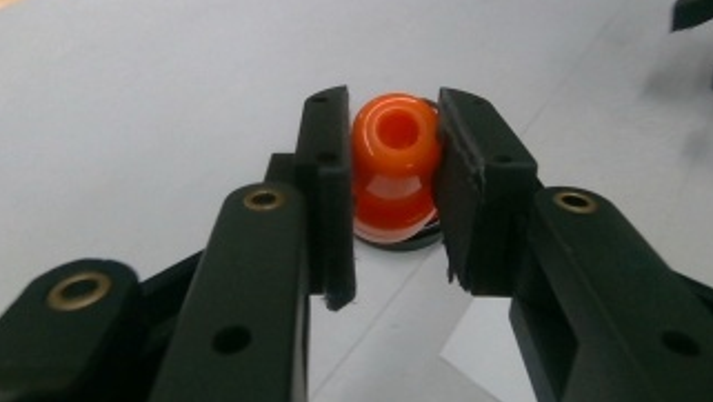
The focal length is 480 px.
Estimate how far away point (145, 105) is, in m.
0.264
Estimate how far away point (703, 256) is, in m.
0.253
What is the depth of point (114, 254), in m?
0.210
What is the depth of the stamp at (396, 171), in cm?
10.8
